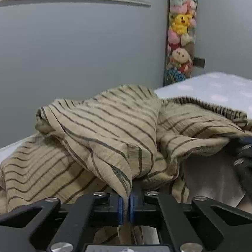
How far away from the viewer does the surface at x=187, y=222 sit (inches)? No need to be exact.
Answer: I'd estimate 3 in.
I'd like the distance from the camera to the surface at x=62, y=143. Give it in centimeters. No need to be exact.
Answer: 20 cm from the camera.
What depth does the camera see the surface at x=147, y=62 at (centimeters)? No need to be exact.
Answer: Looks like 183 cm.
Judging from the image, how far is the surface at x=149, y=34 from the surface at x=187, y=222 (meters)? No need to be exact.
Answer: Estimated: 1.87 m.
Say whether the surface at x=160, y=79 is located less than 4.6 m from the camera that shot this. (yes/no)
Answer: Yes
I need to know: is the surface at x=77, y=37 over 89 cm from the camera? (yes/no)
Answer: Yes
